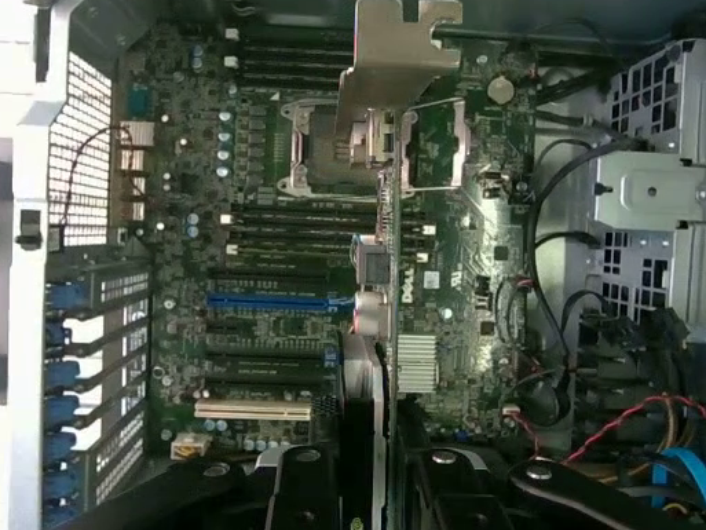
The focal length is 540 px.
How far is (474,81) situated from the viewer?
1.337 ft

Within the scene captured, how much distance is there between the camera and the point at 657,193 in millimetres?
337

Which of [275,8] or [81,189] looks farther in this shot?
[275,8]

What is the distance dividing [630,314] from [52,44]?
1.311 feet

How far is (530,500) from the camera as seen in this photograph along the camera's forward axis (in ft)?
0.315

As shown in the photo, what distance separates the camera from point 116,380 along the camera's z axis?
0.348 meters

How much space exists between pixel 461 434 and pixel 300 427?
0.124 metres

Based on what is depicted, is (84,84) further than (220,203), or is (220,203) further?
(220,203)

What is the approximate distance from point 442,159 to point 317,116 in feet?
0.327

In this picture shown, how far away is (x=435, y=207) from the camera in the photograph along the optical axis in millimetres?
411

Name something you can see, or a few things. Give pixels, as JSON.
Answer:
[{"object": "gpu", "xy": [381, 366]}]

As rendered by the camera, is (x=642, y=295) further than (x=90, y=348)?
Yes

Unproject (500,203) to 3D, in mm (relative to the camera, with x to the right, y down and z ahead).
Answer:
(112, -47, 415)

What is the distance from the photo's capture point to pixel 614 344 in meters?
0.349

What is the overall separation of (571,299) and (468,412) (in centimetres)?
11.6

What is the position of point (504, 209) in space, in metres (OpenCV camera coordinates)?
(0.116, -0.042, 0.416)

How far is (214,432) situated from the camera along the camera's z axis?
41.3 cm

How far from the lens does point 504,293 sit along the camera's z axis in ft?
1.376
